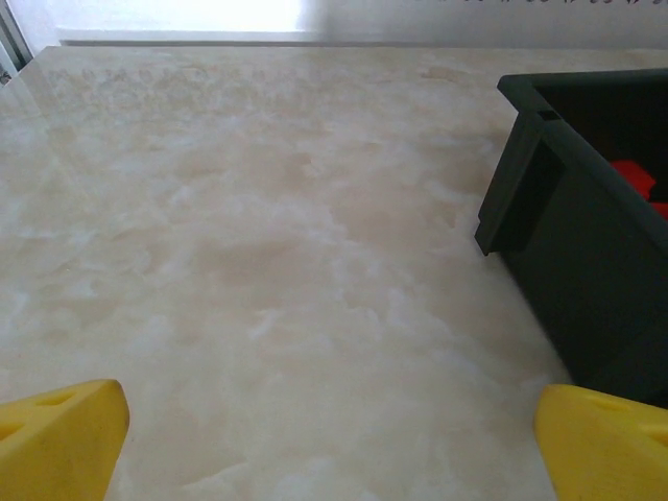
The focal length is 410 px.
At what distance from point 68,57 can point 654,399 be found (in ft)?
1.540

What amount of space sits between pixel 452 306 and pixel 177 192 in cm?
16.9

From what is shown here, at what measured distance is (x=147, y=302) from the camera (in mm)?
193

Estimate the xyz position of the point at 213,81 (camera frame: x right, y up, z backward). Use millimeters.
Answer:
(-95, 143, -340)

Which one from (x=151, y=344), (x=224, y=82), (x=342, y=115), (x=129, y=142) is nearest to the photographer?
(x=151, y=344)

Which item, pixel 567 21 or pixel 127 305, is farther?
pixel 567 21

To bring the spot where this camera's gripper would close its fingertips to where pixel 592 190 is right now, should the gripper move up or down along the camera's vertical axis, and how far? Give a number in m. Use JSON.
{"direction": "up", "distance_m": 0.055}

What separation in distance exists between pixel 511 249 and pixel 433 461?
10.8 cm

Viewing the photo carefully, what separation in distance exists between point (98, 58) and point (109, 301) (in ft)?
0.931

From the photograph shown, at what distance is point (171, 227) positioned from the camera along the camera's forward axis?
22.6 cm

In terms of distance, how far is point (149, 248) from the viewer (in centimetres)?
21.6

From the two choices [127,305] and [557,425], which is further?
[127,305]

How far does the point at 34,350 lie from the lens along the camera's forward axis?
0.575 ft

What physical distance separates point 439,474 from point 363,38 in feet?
1.281

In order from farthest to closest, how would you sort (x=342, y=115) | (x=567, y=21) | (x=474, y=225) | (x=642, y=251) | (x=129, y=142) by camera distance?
(x=567, y=21), (x=342, y=115), (x=129, y=142), (x=474, y=225), (x=642, y=251)

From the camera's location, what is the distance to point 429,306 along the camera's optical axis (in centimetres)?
19.3

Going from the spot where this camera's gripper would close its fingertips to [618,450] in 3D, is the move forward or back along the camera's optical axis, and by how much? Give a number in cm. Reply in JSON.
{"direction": "back", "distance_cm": 2.4}

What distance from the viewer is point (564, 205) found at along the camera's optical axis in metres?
0.158

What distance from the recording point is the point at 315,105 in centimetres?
31.6

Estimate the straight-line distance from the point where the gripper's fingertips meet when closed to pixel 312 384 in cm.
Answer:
7.6

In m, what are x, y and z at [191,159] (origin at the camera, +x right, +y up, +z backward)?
(-0.089, 0.062, -0.269)

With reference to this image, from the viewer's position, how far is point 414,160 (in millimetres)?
271

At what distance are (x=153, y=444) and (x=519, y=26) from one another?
45.9 centimetres

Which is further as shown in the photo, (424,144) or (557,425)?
(424,144)

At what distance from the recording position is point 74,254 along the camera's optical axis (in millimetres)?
212

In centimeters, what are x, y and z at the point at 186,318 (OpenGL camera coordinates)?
(-6.4, -3.0, -18.7)

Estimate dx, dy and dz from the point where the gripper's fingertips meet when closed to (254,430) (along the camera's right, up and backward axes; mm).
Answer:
(-28, -32, -61)
